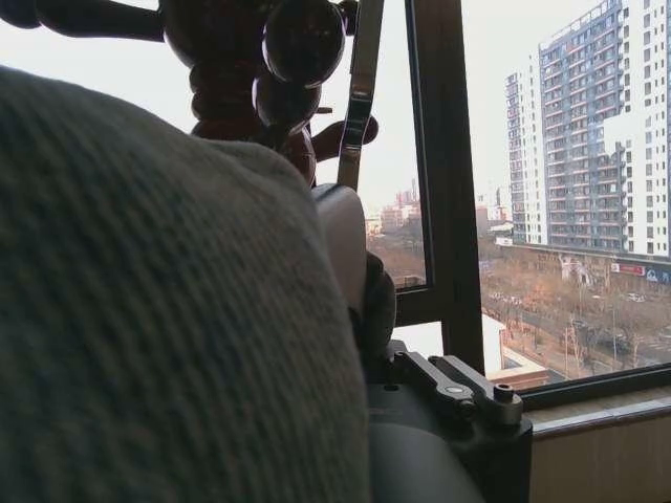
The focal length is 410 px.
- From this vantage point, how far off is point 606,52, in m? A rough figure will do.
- about 1.26 m
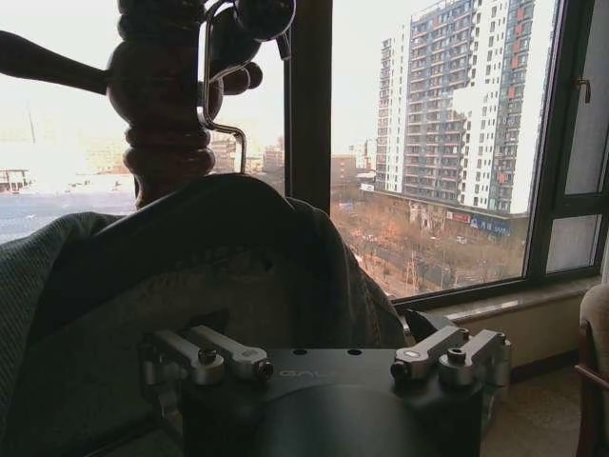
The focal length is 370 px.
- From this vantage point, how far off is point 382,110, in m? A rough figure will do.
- about 1.36 m
